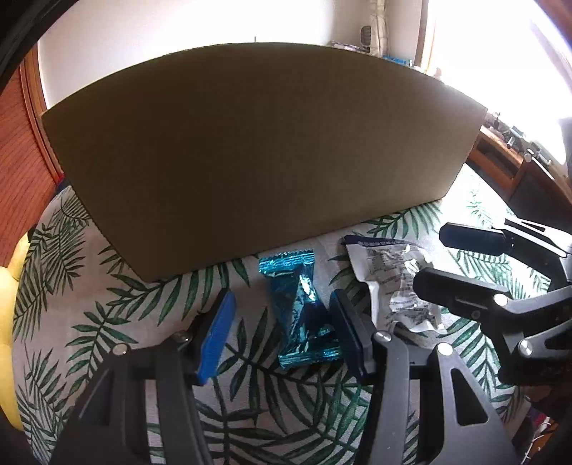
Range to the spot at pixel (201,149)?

Roughly 3 in

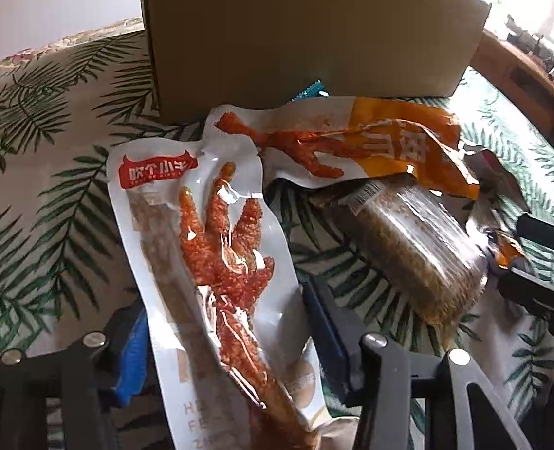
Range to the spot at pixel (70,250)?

Roughly 5 in

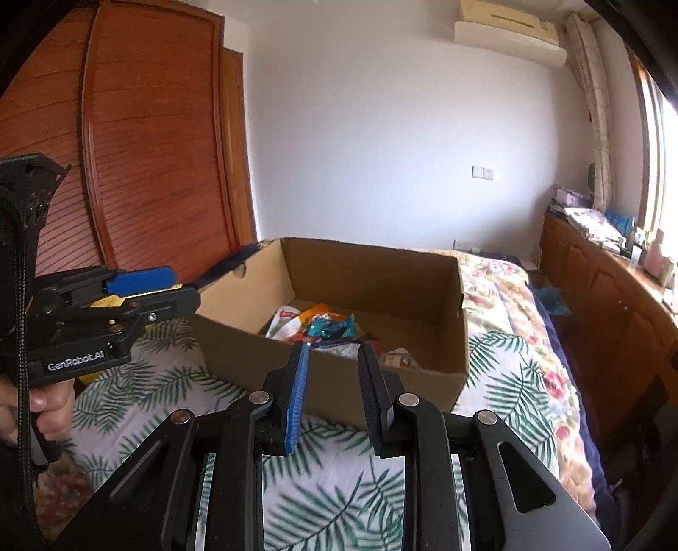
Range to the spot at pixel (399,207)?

Roughly 75 in

